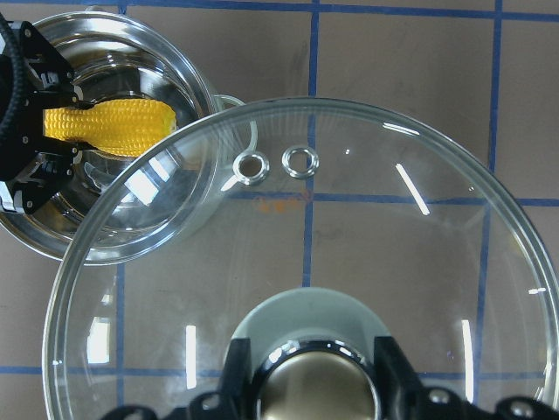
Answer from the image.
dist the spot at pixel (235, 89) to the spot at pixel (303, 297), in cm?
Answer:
Around 40.4 cm, point to point.
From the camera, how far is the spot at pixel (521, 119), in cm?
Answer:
Looks like 51.9 cm.
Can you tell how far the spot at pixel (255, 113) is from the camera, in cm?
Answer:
Approximately 19.0 cm.
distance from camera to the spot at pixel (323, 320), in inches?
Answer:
Around 5.9 in.
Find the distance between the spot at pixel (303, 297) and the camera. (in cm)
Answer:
It's 15.6 cm away.
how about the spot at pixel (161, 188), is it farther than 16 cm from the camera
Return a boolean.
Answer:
True
